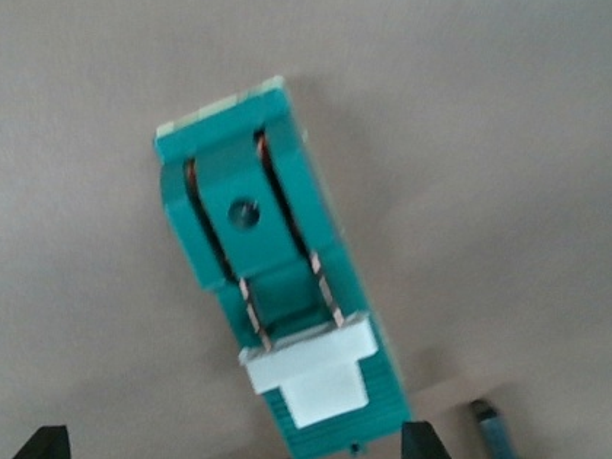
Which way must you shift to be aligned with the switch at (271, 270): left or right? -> Right.
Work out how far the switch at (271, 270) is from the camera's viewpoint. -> About 6.2 inches.
